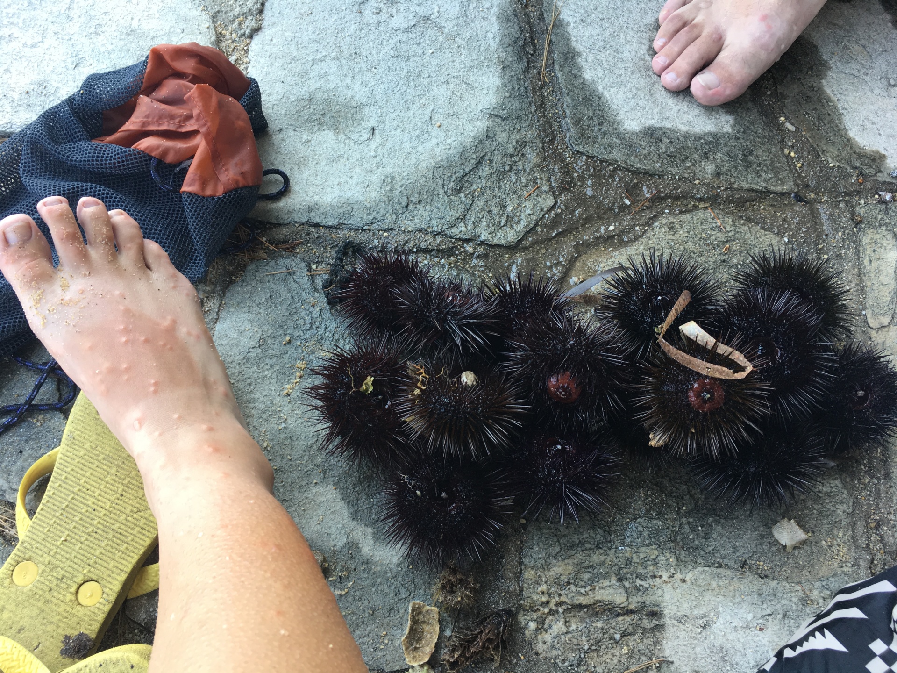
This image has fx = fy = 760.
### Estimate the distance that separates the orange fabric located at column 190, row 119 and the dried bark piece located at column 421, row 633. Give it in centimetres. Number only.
41

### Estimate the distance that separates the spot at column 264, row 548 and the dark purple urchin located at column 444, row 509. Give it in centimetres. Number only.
11

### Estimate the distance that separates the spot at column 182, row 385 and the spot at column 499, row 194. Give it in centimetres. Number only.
29

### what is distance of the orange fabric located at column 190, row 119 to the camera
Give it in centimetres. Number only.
59

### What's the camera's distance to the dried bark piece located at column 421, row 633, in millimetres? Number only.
507

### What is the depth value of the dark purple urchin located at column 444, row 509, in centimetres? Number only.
45

